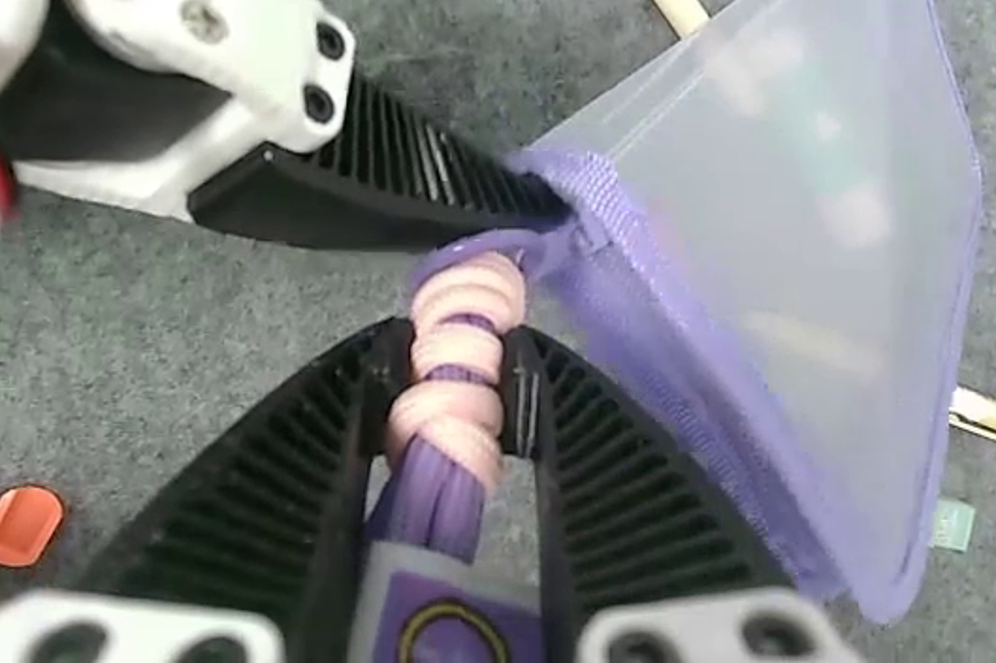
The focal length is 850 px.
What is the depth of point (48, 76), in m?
0.091
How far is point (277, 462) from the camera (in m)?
0.098
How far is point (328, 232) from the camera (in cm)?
12.4
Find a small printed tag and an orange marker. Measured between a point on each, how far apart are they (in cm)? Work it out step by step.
Small printed tag: pixel (955, 517), depth ≈ 29.8 cm
Orange marker: pixel (27, 517), depth ≈ 24.7 cm
Gap in the image plane ≈ 29.6 cm
Depth gap = 29.8 - 24.7 = 5.1 cm
Straight-line distance = √(gap in the image plane² + depth gap²) = √(29.6² + 5.1²) = 30.0 cm
